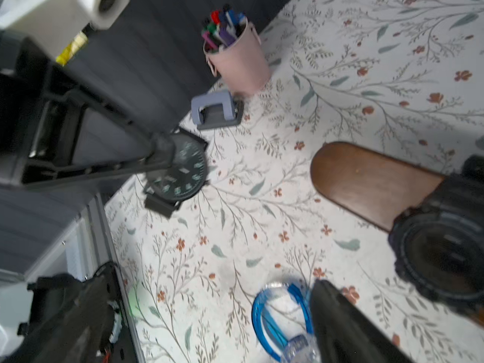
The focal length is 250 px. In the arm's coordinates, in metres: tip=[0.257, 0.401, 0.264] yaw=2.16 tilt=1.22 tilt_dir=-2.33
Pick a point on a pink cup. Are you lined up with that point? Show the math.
Pink cup: pixel (240, 63)
Where the gripper would land if it went straight down: (336, 347)
Offset right in the picture ≈ -0.040 m
Offset up in the picture ≈ 0.391 m
Picture right, in the arm's axes = (cos(yaw), sin(yaw)) = (cos(2.16), sin(2.16)) = (-0.556, 0.831)
Picture up, in the arm's axes = (-sin(yaw), cos(yaw)) = (-0.831, -0.556)
Move = offset right × picture right + offset up × picture up = -0.040 × (-0.556, 0.831) + 0.391 × (-0.831, -0.556) = (-0.303, -0.251) m
Target = tip + move = (0.257, 0.401) + (-0.303, -0.251) = (-0.046, 0.150) m
Length of the move = √((-0.303)² + (-0.251)²) = 0.393 m
Lined up (within 0.02 m)? 0.393 ≥ 0.02, so no
